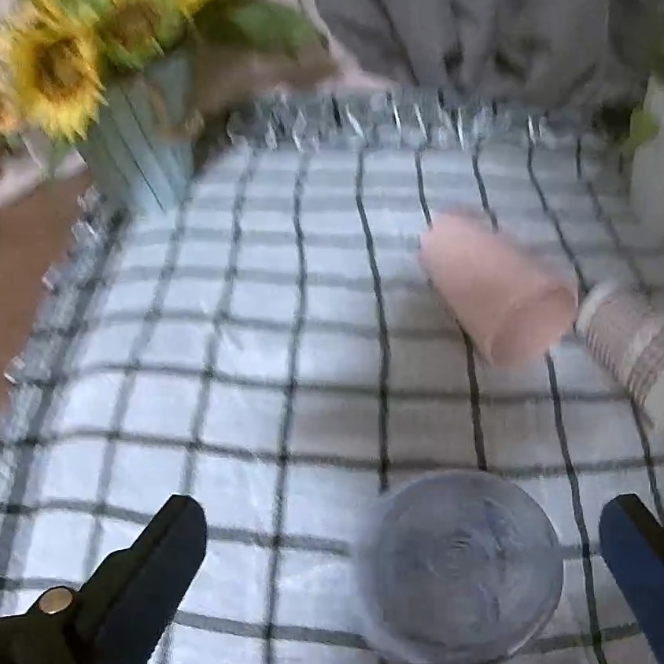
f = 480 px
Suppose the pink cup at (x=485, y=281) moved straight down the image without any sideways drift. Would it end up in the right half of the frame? Yes.
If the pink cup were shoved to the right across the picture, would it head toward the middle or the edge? The edge.
